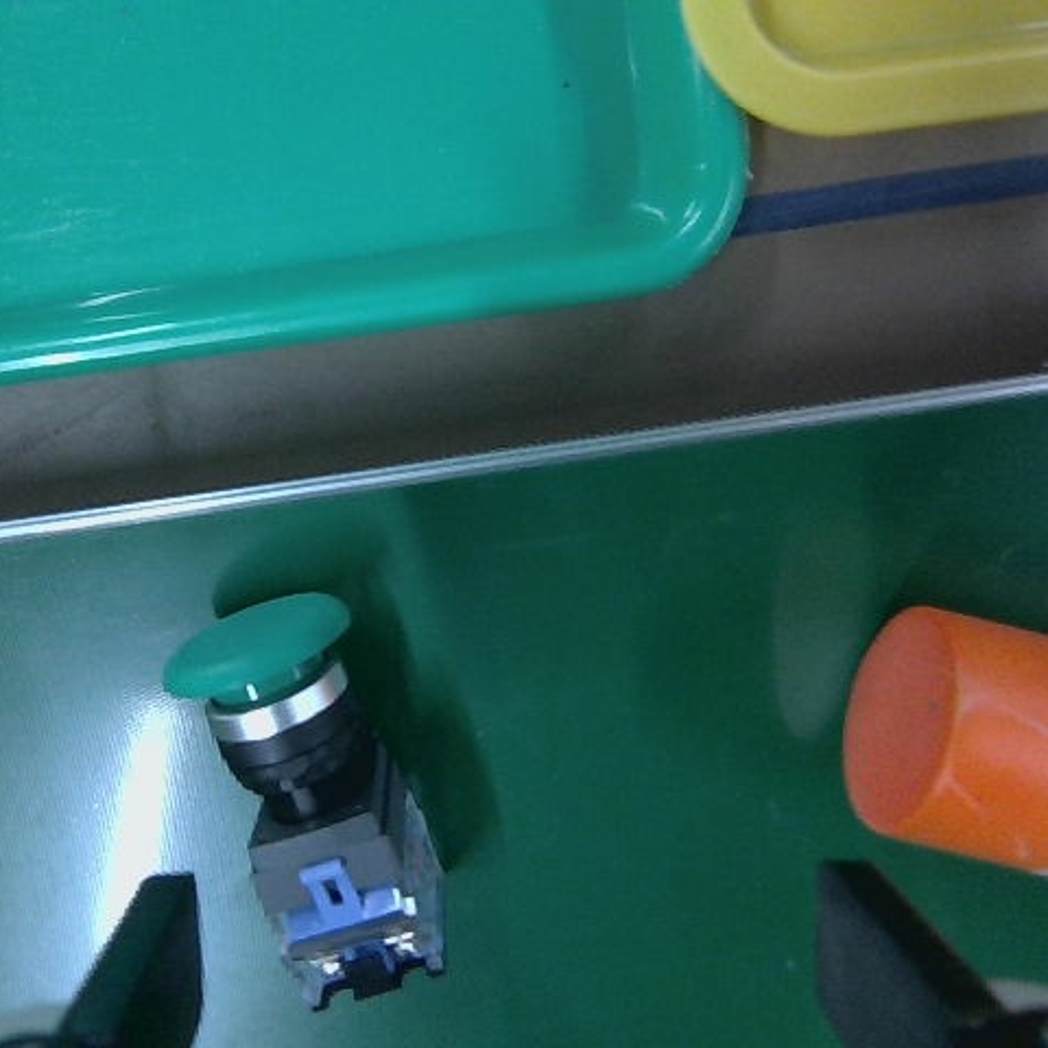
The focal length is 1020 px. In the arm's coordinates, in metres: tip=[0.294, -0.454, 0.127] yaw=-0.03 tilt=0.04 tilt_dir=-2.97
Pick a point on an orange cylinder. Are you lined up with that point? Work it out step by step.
Orange cylinder: pixel (981, 732)
Spot straight below the gripper: (492, 754)
Error right in the image ≈ 0.089 m
Error up in the image ≈ 0.015 m
Image right, in the arm's axes = (cos(yaw), sin(yaw)) = (cos(-0.03), sin(-0.03)) = (1.000, -0.030)
Image up, in the arm's axes = (-sin(yaw), cos(yaw)) = (0.030, 1.000)
Move = error right · image right + error up · image up = 0.089 · (1.000, -0.030) + 0.015 · (0.030, 1.000) = (0.089, 0.012) m
New position = tip + move = (0.294, -0.454) + (0.089, 0.012) = (0.383, -0.442) m
Length of the move = √(0.089² + 0.012²) = 0.090 m
Lined up (within 0.02 m)? 0.090 ≥ 0.02, so no
